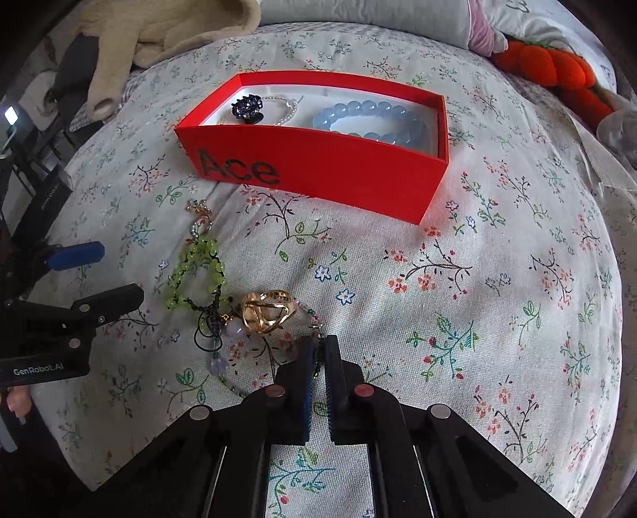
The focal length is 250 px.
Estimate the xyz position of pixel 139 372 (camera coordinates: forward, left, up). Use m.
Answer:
(0.123, 0.119, -0.061)

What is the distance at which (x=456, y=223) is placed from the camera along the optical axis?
0.145 meters

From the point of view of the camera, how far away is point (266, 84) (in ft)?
0.531

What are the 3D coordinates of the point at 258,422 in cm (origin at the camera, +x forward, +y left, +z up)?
(6.2, 1.8, -4.2)

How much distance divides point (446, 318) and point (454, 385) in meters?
0.039

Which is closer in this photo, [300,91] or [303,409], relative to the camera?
[303,409]

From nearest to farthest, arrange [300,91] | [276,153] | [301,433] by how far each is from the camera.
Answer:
[301,433]
[276,153]
[300,91]

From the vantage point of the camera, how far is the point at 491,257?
13.9 centimetres

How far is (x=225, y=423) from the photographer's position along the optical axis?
0.062 meters

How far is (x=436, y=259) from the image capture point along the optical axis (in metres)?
0.139

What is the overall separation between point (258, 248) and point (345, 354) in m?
0.080

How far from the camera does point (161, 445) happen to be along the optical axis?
0.155 ft

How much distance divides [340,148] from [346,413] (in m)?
0.120

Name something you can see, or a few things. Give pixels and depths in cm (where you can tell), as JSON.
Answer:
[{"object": "dark clip", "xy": [247, 107], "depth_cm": 14.4}, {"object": "gold ring", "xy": [269, 311]}, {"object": "green bead bracelet", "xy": [195, 275]}, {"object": "thin beaded strand", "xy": [317, 321]}, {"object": "blue bead bracelet", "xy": [370, 119]}, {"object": "red box", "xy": [339, 171], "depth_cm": 13.1}]

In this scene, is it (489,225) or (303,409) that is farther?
(489,225)

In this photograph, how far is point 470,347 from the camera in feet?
0.385

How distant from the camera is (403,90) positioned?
0.445 ft

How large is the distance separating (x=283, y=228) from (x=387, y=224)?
2.60 inches
